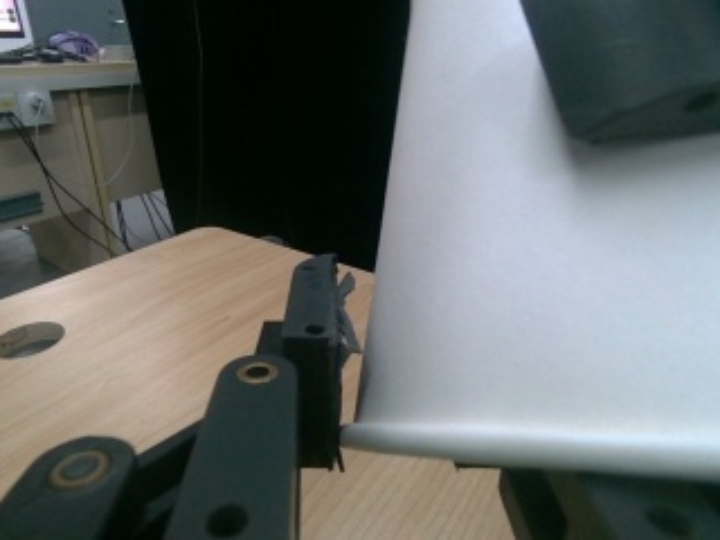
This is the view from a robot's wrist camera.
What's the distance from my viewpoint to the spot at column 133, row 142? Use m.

1.50

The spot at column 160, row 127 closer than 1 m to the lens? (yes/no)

No.

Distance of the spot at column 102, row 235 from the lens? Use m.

1.50

